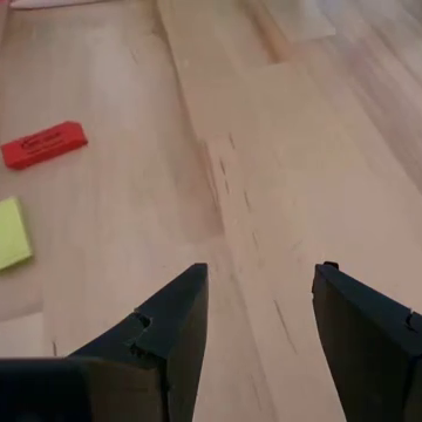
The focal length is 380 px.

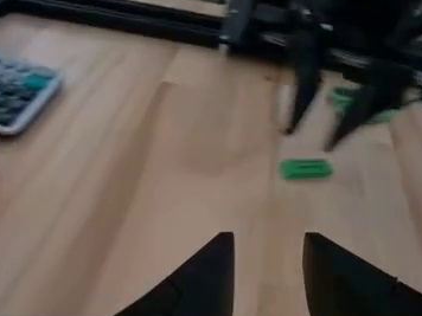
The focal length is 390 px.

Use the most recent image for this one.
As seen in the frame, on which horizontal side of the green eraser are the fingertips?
Left.

